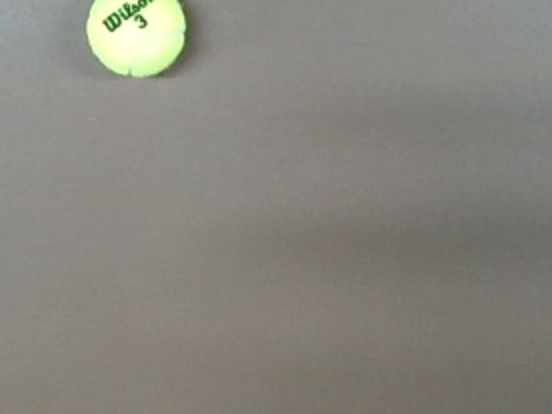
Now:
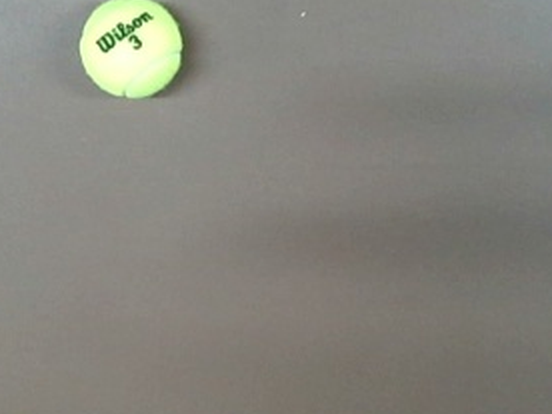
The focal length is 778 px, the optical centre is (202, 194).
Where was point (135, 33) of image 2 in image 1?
[140, 12]
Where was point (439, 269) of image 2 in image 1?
[436, 244]
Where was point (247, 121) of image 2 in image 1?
[249, 100]
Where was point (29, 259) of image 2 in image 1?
[37, 236]
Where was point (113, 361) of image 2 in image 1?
[119, 336]
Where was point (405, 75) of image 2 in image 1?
[402, 54]
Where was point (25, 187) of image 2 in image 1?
[33, 166]
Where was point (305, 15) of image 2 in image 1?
out of view
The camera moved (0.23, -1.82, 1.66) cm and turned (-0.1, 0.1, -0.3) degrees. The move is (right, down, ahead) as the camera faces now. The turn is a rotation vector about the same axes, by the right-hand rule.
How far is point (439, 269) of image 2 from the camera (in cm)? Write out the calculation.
Match in image 1: (436, 244)
Lens distortion: small
Without the rotation = (436, 244) rotated by (0.1, -0.1, 0.3) degrees = (434, 244)
Shift in y = 244 − 269 = -25 px
Pixels from centre = 244 − 194 = 50 px
Depth = (focal length × move down − pixels from centre × move ahead) / shift = (778 × (-1.82) − 50 × 1.66) / (-25) = (-1415.96 − 83) / (-25) = -1498.96 / (-25) = 60.0 cm
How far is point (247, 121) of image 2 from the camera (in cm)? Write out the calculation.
Match in image 1: (249, 100)
Lens distortion: small
Without the rotation = (249, 100) rotated by (0.1, -0.1, 0.3) degrees = (248, 99)
Shift in y = 99 − 121 = -22 px
Pixels from centre = 99 − 194 = -95 px
Depth = (focal length × move down − pixels from centre × move ahead) / shift = (778 × (-1.82) − (-95) × 1.66) / (-22) = (-1415.96 − (-157.7)) / (-22) = -1258.26 / (-22) = 57.2 cm
